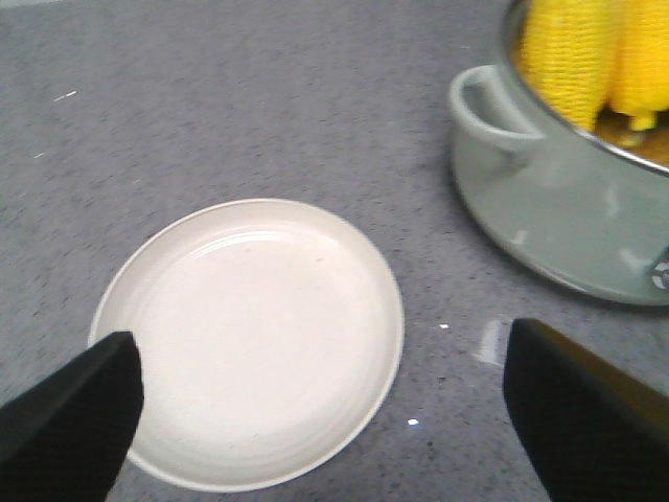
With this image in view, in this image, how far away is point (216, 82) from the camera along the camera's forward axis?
20.39 inches

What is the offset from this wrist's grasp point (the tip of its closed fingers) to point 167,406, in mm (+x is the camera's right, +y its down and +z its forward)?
(-91, 74, 187)

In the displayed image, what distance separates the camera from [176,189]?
0.427 meters

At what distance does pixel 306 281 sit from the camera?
36.4 cm

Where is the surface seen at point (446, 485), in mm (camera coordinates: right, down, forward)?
(71, 145, 298)

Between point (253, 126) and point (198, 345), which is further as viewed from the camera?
point (253, 126)

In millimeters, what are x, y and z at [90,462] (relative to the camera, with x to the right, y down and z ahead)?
(-43, 43, 96)

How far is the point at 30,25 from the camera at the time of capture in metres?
0.577

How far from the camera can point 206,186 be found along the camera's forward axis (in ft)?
1.406

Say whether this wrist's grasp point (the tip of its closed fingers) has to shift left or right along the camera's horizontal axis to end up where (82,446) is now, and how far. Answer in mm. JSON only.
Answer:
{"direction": "left", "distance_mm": 43}

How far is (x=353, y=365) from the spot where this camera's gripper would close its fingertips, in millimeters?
215

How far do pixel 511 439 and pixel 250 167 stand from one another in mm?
281

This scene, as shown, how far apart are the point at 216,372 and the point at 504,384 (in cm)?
23.4

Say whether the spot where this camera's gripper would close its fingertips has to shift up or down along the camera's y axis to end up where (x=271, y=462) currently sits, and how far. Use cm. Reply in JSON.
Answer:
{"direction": "down", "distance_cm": 9.8}

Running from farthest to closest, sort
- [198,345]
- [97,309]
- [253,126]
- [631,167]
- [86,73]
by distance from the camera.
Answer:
[86,73] > [253,126] > [97,309] > [198,345] > [631,167]

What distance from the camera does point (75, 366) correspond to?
0.095 m

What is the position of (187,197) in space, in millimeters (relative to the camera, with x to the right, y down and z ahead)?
(-110, -27, 422)

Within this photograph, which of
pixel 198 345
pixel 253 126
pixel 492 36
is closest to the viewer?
pixel 198 345

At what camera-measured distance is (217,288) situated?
360mm

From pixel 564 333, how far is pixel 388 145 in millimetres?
210

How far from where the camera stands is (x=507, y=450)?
309 mm

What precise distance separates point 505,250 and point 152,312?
0.254 m

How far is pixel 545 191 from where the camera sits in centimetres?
31.9

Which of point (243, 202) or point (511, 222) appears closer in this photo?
point (511, 222)

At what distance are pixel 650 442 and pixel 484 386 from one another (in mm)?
274

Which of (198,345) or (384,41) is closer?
(198,345)

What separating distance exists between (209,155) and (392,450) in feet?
0.917
